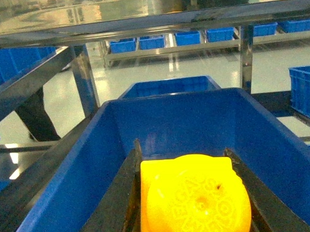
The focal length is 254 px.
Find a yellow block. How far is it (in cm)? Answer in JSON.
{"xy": [196, 203], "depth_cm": 6.5}
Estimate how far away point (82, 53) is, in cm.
97.8
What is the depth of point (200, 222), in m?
0.062
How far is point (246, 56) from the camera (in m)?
0.982
